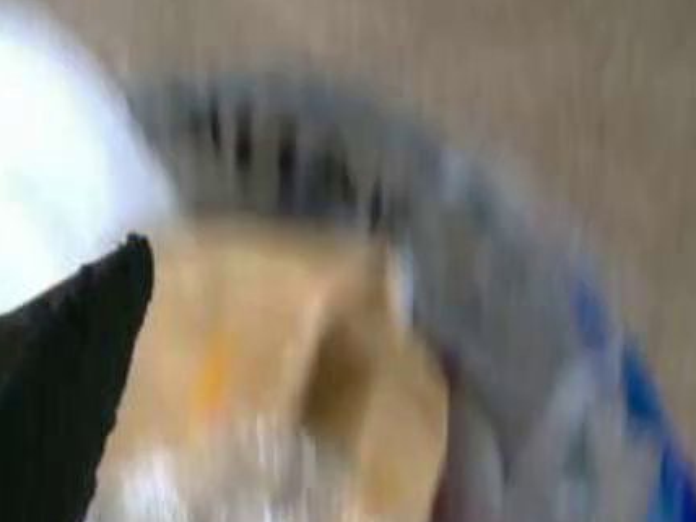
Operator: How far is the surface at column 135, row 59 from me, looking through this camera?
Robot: about 30.3 inches
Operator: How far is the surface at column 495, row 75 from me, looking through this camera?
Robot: about 26.3 inches
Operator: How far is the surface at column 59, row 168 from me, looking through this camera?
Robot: about 10.6 inches
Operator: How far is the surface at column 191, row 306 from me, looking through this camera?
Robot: about 10.7 inches
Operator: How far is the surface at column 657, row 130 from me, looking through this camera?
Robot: about 24.2 inches
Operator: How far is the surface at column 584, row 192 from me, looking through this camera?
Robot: about 24.0 inches
